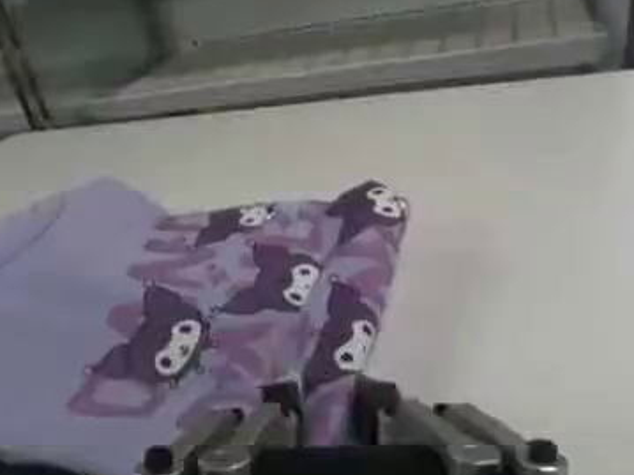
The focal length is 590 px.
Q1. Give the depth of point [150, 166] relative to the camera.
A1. 21.1 inches

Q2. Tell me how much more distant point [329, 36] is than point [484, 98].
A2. 27.5 inches

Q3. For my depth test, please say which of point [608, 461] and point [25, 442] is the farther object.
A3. point [25, 442]

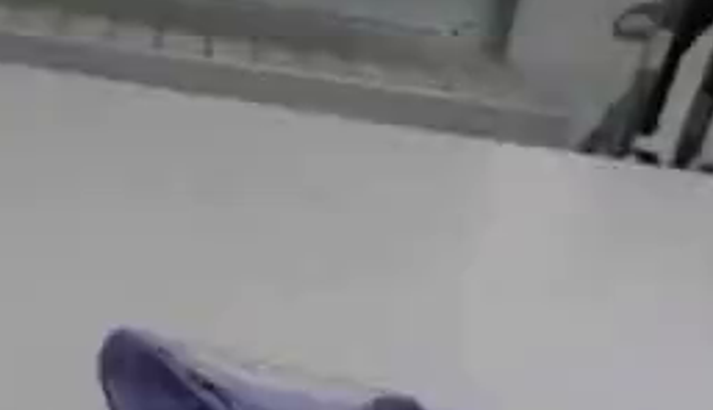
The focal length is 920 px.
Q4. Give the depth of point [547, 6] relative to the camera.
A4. 56.2 inches

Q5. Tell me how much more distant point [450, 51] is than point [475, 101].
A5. 10.0 inches

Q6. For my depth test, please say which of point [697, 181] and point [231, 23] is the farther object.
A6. point [231, 23]

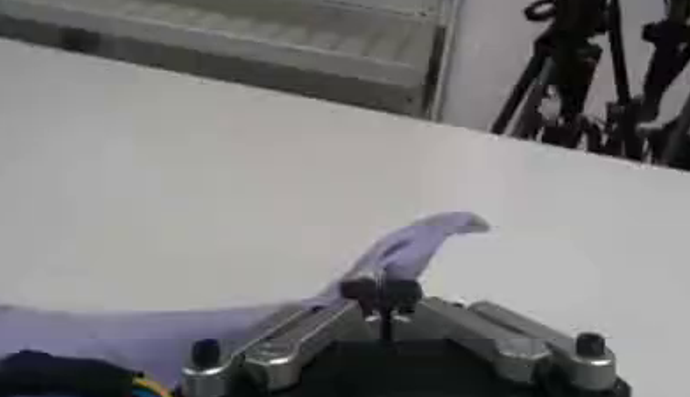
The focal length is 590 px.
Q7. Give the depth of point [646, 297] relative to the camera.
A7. 15.6 inches

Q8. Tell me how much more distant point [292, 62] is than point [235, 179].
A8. 22.0 inches

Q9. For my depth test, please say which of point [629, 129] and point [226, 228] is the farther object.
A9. point [629, 129]

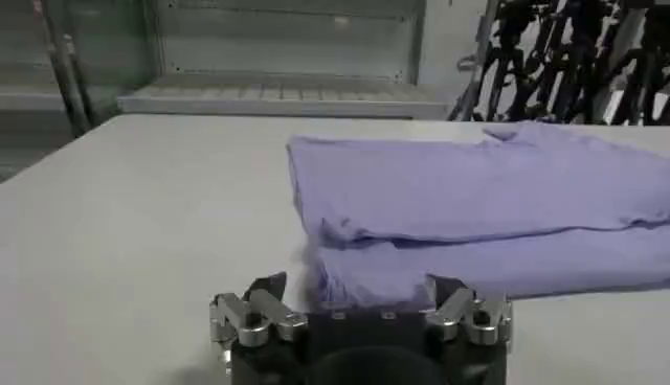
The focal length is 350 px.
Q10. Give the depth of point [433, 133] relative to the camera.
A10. 22.1 inches

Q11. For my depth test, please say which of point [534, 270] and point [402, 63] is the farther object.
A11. point [402, 63]

